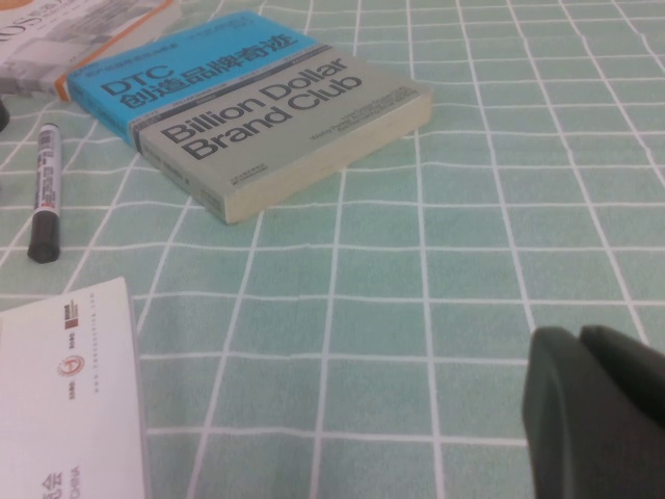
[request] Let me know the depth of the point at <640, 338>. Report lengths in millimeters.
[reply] Roughly 281 mm.
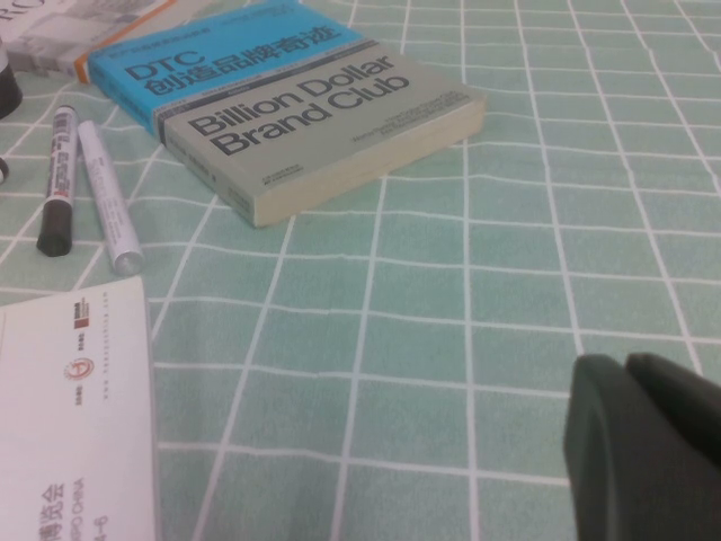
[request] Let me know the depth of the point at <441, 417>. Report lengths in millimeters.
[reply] Roughly 268 mm.
